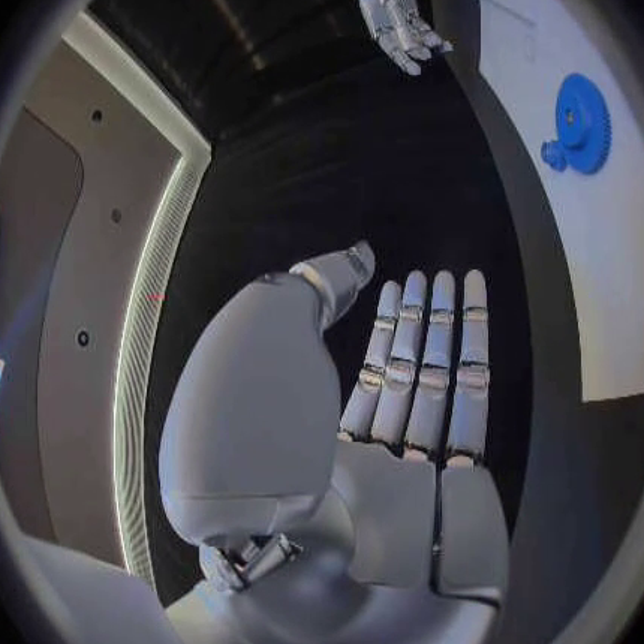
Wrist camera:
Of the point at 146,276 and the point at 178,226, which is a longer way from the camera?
the point at 178,226
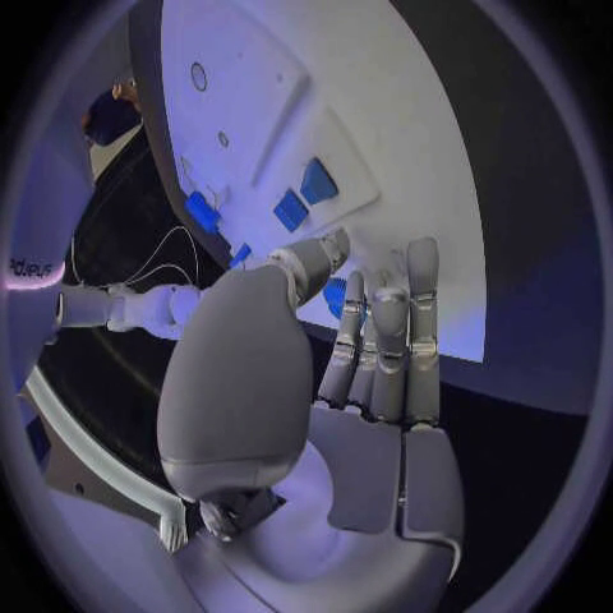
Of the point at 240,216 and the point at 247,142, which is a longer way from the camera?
the point at 240,216
